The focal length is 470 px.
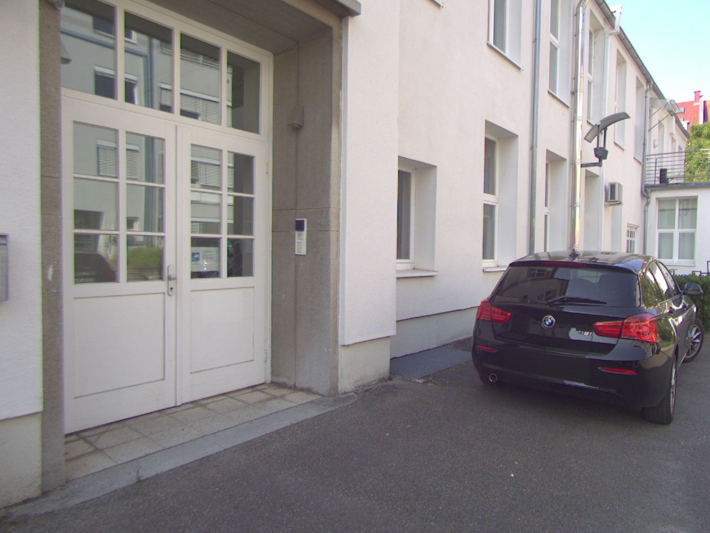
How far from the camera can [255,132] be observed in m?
4.70

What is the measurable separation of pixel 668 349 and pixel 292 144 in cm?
581

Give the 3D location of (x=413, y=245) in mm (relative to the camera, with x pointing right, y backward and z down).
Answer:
(859, -6819, -300)

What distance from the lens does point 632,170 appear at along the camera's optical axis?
53.2ft

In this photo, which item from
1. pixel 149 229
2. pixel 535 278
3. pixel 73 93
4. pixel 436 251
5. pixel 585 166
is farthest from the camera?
pixel 585 166

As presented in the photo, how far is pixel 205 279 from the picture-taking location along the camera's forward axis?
14.1 feet

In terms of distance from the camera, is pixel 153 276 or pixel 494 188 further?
pixel 494 188

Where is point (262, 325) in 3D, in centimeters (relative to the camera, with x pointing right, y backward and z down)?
(-93, -479, 57)

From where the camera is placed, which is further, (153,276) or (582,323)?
(153,276)

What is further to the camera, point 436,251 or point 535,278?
point 436,251

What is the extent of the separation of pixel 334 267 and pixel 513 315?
168 cm

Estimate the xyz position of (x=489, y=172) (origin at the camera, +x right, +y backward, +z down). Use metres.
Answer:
(2.62, -8.93, -1.77)

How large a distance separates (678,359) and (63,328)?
687 centimetres

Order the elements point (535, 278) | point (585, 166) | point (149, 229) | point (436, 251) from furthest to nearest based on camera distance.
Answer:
point (585, 166), point (436, 251), point (535, 278), point (149, 229)

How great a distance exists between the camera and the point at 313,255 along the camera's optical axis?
176 inches

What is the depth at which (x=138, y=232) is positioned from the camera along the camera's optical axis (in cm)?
387

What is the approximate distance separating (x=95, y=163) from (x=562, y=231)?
9.45 meters

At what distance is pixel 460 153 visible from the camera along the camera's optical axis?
7067 millimetres

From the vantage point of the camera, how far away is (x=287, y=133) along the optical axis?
15.2ft

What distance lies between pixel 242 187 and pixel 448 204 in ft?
10.6

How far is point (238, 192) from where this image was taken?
457 centimetres

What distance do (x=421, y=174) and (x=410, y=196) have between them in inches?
13.4

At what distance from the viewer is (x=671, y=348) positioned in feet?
21.1
